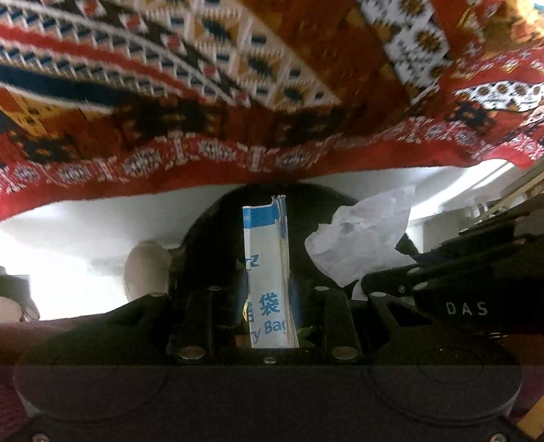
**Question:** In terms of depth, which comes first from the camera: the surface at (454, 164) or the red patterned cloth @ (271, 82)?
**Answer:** The red patterned cloth @ (271, 82) is closer to the camera.

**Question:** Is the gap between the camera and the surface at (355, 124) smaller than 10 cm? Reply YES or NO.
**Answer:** NO

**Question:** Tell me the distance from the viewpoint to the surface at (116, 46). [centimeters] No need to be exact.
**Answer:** Approximately 8 cm.

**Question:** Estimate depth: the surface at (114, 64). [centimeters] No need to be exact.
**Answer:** 8 cm or so.

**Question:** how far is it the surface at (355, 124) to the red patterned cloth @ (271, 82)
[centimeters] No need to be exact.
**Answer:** That's roughly 8 cm.

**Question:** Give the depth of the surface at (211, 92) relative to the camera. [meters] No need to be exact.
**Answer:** Approximately 0.12 m.

